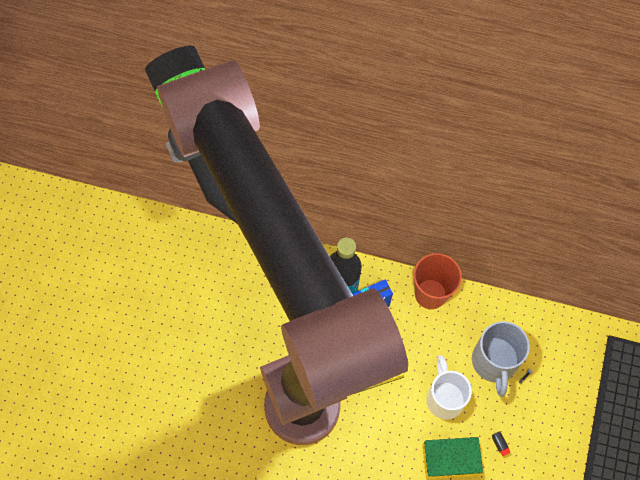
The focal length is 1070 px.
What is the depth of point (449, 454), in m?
1.796
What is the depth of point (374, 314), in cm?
112.4
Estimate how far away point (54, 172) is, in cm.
288.0
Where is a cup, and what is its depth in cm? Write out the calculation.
Location: (436, 280)
Edge pixels: (415, 297), (453, 260)
Size in pixels = √((453 − 415)² + (297 − 260)²) = 53 px
True size ≈ 9.3 cm
Distance from the camera = focal length × true size ÷ size in pixels = 1070 × 9.3 ÷ 53 = 187.8 cm
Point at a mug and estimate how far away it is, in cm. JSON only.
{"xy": [448, 392], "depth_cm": 186.5}
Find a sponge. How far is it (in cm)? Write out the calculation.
Location: (452, 458)
Edge pixels: (424, 459), (480, 456)
Size in pixels = √((480 − 424)² + (459 − 456)²) = 56 px
True size ≈ 9.5 cm
Distance from the camera = focal length × true size ÷ size in pixels = 1070 × 9.5 ÷ 56 = 181.5 cm
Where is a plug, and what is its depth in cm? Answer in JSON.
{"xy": [500, 443], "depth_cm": 182.1}
